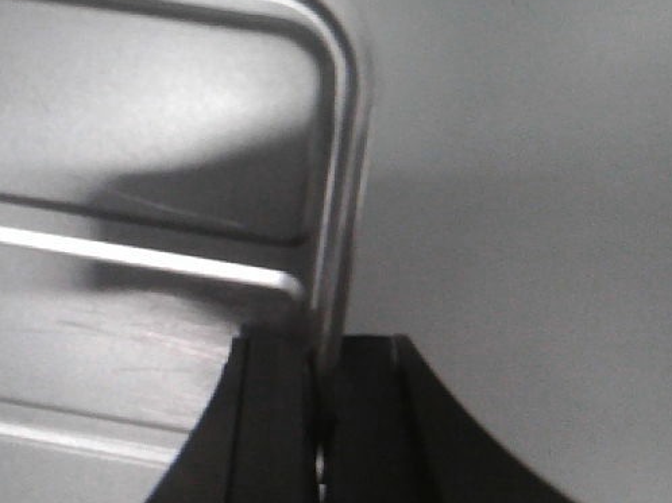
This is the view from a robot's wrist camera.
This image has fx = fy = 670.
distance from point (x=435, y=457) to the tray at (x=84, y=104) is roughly 9.3 cm
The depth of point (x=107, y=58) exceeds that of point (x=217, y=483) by 4.6 cm.
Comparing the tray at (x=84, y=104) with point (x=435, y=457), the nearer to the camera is point (x=435, y=457).
